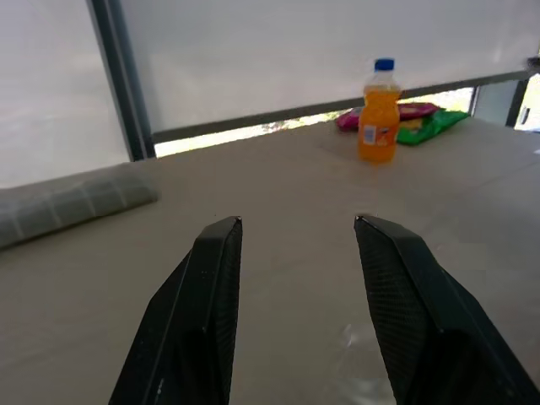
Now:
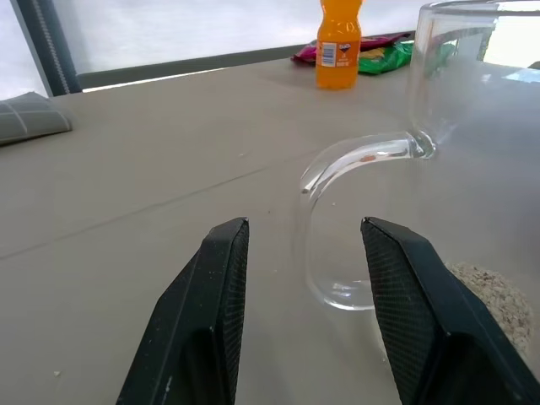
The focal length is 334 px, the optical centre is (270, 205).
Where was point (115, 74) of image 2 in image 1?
[182, 132]
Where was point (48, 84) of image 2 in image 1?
[129, 145]
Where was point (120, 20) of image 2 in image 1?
[189, 87]
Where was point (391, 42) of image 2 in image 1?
[429, 114]
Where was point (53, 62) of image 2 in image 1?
[134, 123]
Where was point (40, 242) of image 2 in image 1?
hidden
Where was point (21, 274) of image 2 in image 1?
hidden
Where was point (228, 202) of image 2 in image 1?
[283, 287]
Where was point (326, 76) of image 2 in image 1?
[367, 151]
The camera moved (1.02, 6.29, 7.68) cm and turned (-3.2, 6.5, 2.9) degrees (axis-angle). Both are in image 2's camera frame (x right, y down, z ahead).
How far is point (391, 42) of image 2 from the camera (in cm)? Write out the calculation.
Same point in image 1: (429, 114)
Lens distortion: small
Without the rotation = (429, 114) rotated by (3.2, -6.5, -2.9) degrees = (382, 91)
Parallax in y = 91 - 42 = 49 px
Pixels from centre = 91 - 205 = -114 px
Depth = (focal length × move down - pixels from centre × move ahead) / parallax = (334 × 6.29 - (-114) × 7.68) / 49 = (2100.86 - (-875.52)) / 49 = 2976.38 / 49 = 60.7 cm
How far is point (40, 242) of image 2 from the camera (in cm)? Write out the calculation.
Same point in image 1: hidden, so can't triangulate
Estimated depth ≈ 21.4 cm
